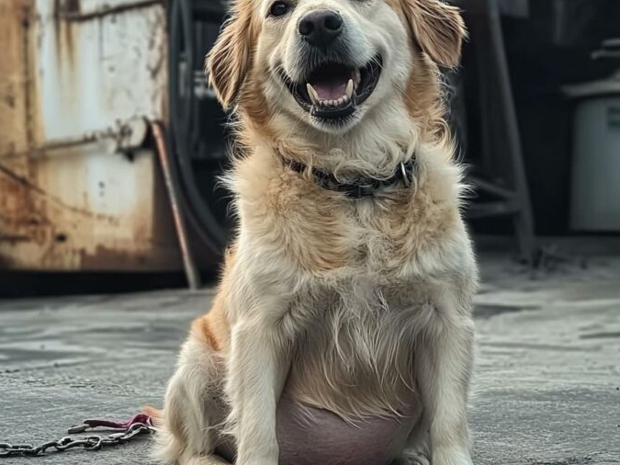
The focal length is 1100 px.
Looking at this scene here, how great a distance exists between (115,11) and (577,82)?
172 inches

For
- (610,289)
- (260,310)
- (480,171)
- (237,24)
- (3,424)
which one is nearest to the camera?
(260,310)

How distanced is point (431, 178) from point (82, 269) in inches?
261

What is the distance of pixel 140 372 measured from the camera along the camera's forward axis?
4.82m

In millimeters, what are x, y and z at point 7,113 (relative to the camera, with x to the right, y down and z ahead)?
(-2552, -1005, 9372)

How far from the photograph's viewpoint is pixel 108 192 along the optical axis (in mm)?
8596

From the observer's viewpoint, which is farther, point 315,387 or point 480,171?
point 480,171

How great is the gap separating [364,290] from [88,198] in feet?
21.5

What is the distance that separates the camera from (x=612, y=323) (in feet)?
19.3

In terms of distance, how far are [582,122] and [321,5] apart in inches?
288

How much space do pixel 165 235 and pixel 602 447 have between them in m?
5.69

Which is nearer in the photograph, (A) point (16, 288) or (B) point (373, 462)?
(B) point (373, 462)

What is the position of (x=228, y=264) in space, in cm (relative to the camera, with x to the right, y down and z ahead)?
(-21, 8, 282)

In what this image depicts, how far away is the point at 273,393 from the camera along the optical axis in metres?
2.50

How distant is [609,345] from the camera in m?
5.19

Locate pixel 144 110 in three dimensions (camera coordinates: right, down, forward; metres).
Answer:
(-1.23, -0.91, 8.26)

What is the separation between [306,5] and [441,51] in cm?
42

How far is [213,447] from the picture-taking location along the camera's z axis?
2.83m

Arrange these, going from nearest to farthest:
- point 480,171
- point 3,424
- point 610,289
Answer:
1. point 3,424
2. point 610,289
3. point 480,171

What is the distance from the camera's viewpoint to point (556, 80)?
10.4 m

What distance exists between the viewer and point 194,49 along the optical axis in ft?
27.3

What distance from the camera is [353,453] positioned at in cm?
261

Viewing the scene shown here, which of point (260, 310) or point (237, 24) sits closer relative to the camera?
point (260, 310)
